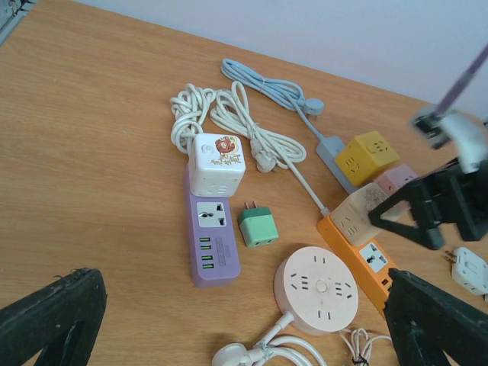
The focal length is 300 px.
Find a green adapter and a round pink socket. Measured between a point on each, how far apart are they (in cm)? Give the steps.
Green adapter: pixel (258, 226), depth ≈ 38.0 cm
Round pink socket: pixel (316, 288), depth ≈ 35.2 cm
Gap across the image ≈ 9.7 cm
Depth gap = 38.0 - 35.2 = 2.8 cm
Distance = sqrt(gap across the image^2 + depth gap^2) = sqrt(9.7^2 + 2.8^2) = 10.1 cm
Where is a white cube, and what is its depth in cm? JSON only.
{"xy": [217, 163], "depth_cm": 33.2}
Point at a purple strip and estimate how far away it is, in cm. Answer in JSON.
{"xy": [210, 237], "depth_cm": 34.5}
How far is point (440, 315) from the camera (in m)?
0.068
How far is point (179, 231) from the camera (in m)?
0.369
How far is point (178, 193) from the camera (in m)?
0.399
